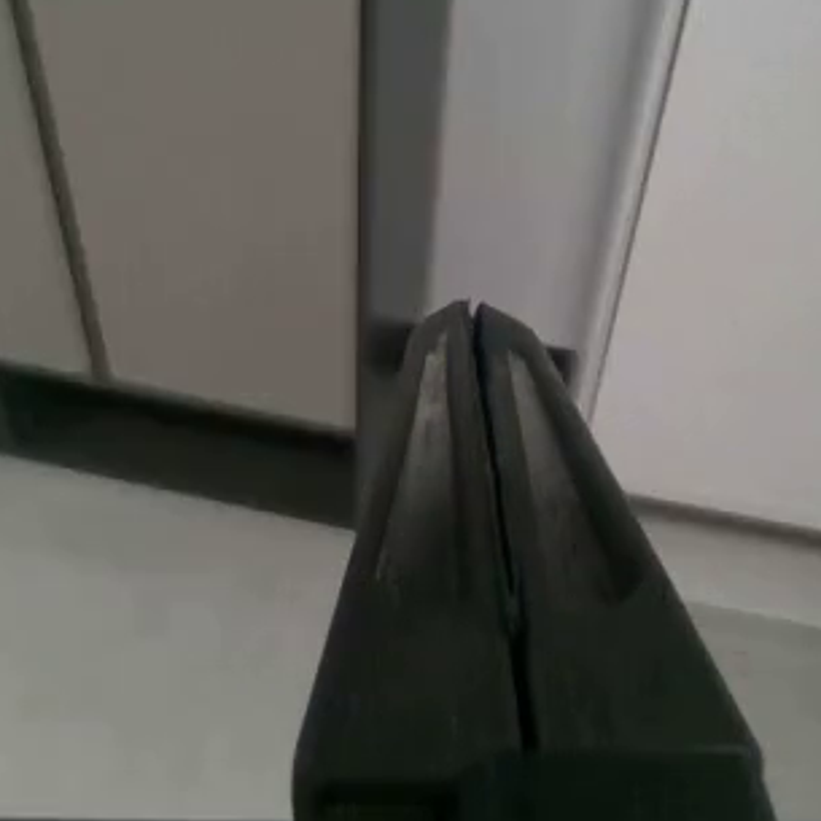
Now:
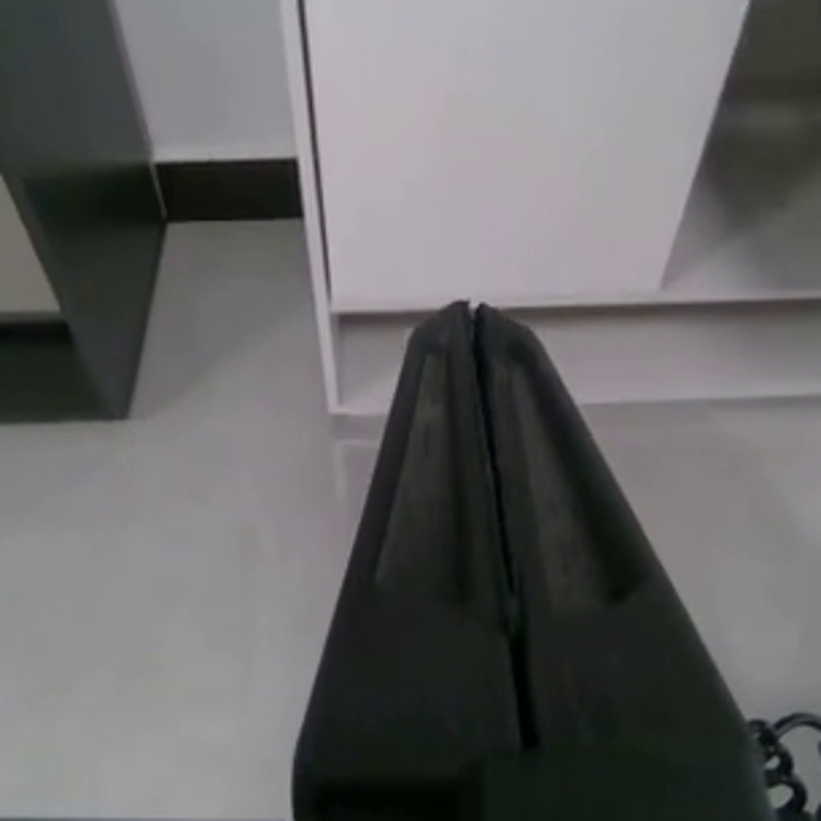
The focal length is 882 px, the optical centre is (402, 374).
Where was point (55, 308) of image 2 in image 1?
[351, 426]
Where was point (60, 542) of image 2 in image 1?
[299, 621]
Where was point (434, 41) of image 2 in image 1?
[732, 294]
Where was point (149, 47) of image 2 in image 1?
[459, 230]
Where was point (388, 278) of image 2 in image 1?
[635, 467]
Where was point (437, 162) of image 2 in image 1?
[706, 385]
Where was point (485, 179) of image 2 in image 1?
[744, 406]
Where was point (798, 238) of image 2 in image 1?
out of view
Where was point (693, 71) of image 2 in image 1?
out of view
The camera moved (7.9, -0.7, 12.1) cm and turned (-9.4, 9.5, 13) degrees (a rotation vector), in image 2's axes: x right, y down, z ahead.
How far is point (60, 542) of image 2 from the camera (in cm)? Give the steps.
Same point in image 1: (299, 621)
Lens distortion: small
With the camera's turn undone = (299, 621) rotated by (9.4, -9.5, -13) degrees = (196, 509)
Disparity in x = 196 - 60 = 136 px
Pixels from centre = 196 - 402 = -206 px
Depth = (focal length × move right - pixels from centre × move ahead) / disparity = (882 × 7.9 - (-206) × 12.1) / 136 = (6967.8 - (-2492.6)) / 136 = 9460.4 / 136 = 69.6 cm
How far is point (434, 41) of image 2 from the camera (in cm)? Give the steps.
Same point in image 1: (732, 294)
Lens distortion: small
With the camera's turn undone = (732, 294) rotated by (9.4, -9.5, -13) degrees = (541, 96)
Disparity in x = 541 - 434 = 107 px
Pixels from centre = 541 - 402 = 139 px
Depth = (focal length × move right - pixels from centre × move ahead) / disparity = (882 × 7.9 - 139 × 12.1) / 107 = (6967.8 - 1681.9) / 107 = 5285.9 / 107 = 49.4 cm
